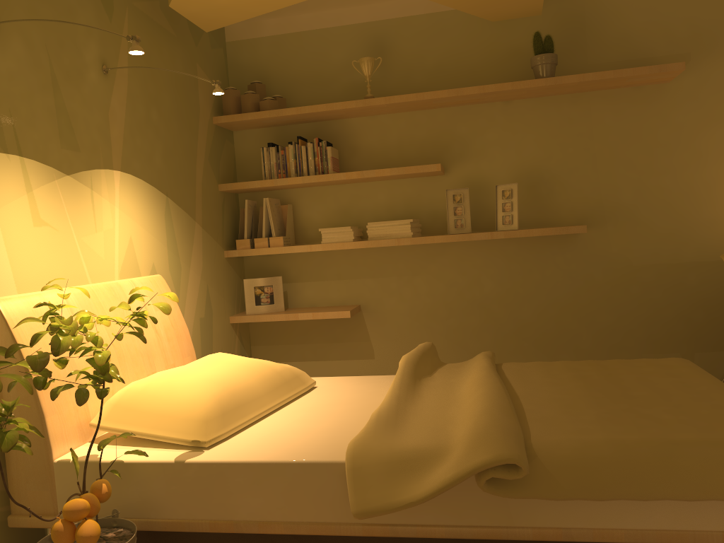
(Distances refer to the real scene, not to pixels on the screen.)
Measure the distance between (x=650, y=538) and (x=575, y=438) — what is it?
0.98 feet

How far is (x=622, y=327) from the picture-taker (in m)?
3.65

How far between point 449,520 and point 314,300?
242 centimetres

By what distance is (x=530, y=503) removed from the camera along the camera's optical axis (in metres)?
1.65

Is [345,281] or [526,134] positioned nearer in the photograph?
[526,134]

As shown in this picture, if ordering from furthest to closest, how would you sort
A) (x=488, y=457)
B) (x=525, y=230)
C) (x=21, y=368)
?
(x=525, y=230) → (x=21, y=368) → (x=488, y=457)

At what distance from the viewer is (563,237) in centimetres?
368

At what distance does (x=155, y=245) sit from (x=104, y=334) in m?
0.76

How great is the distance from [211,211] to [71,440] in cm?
184

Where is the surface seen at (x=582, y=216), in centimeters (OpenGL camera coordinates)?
(129, 32, -365)

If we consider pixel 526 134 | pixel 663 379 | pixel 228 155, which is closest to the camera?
pixel 663 379

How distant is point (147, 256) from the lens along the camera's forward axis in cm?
293

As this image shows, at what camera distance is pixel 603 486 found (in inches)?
61.2

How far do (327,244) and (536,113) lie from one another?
1446 millimetres

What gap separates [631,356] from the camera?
365 cm

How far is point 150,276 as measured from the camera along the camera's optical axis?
285 cm

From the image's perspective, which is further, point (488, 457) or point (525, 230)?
point (525, 230)

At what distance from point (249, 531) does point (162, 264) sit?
1620 millimetres

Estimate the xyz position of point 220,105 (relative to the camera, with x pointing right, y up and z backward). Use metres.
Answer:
(-0.87, 1.02, -3.87)

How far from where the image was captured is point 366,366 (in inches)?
156

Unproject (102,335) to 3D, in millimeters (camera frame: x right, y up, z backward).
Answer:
(-961, -237, -2325)

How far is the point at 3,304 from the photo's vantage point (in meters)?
1.96

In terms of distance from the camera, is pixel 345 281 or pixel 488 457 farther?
pixel 345 281
